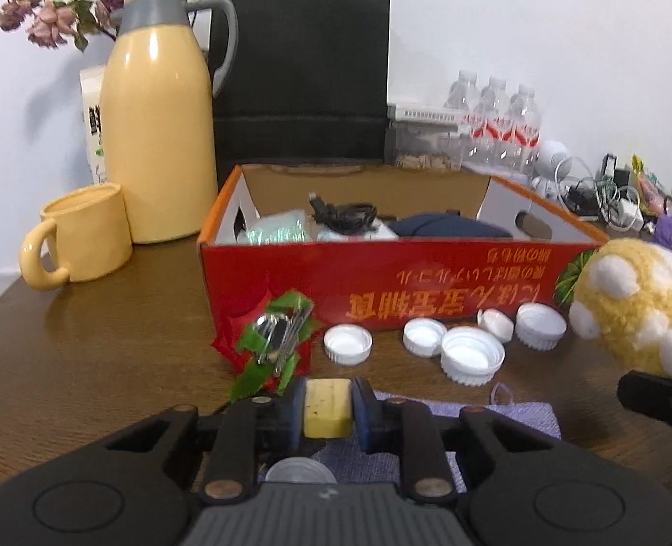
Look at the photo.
> Distance from the spot at pixel column 90, row 536 to the spot at pixel column 391, row 465? In cm, please. Digits only.
13.9
> Give the depth of the spot at pixel column 64, row 354 relative to the camera. In cm, please. Digits only.
20.2
> How far does the camera sit from the spot at pixel column 240, row 146? In cm, please. Digits only.
48.2
